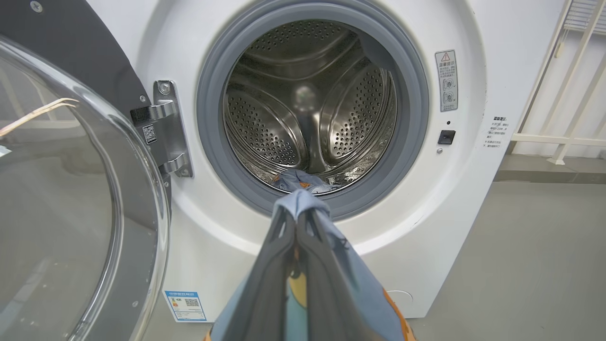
[request] From where the camera stands, is the point at <523, 175> or the point at <556, 247> closer?
[reply] The point at <556, 247>
[request] Along the viewing direction, how far away is the point at <465, 174>?
[reply] 14.2 inches
[request] How much distance separates the camera from the point at <395, 24>?
[reply] 11.1 inches
[request] The point at <523, 192> or the point at <197, 32>, farther from camera?
[reply] The point at <523, 192>
[request] distance from camera to the point at <197, 96>?
[reply] 12.3 inches
[request] Let me check the distance from the point at <523, 175> to the point at <197, 32>.
[reply] 62.5 inches
